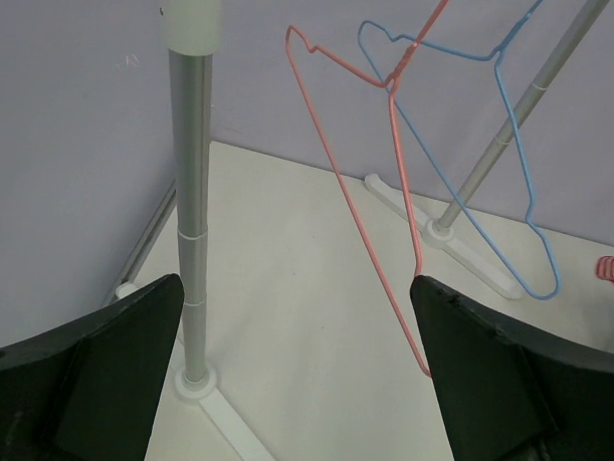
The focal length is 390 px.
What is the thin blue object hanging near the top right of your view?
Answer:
A clothes hanger
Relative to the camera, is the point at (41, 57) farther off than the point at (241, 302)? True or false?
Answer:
false
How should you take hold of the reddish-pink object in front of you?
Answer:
Close your gripper gently on its thin frame and lift it so the hook clears whatever it hangs from.
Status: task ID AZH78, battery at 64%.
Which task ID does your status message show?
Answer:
The task ID is AZH78.
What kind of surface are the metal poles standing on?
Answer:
They stand on a plain, pale surface with a grey wall or panel behind it.
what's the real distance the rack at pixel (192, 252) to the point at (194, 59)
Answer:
roughly 0.150 metres
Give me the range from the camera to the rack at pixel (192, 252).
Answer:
roughly 0.288 metres
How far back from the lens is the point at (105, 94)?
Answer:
roughly 0.495 metres
